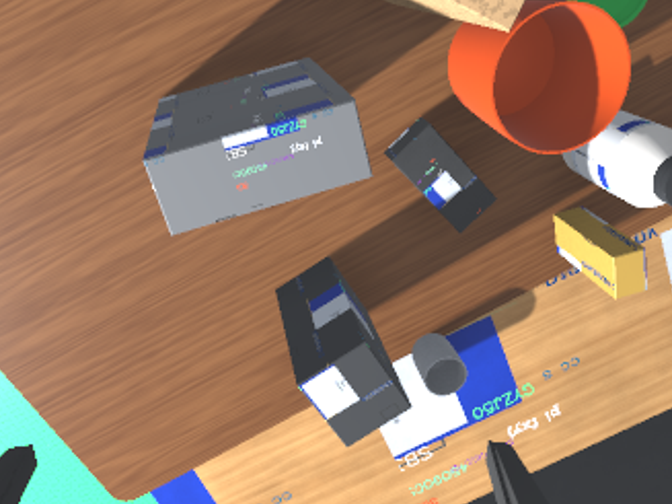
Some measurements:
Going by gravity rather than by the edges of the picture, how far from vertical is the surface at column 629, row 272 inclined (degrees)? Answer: 90
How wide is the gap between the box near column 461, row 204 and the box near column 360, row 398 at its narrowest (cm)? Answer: 7.7
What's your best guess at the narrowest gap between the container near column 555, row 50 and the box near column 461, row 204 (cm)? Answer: 2.5
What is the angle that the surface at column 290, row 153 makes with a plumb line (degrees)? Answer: 90
